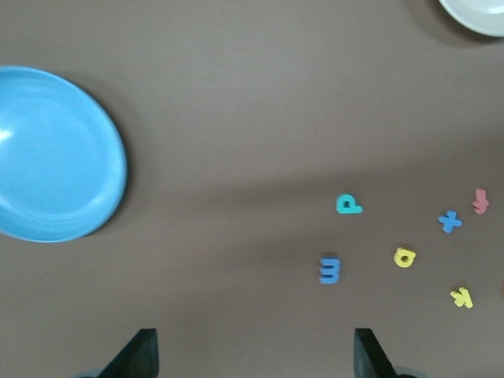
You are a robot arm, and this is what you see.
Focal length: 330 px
The blue plate at pixel (52, 155) sits 0.369 m from the gripper's fingertips.
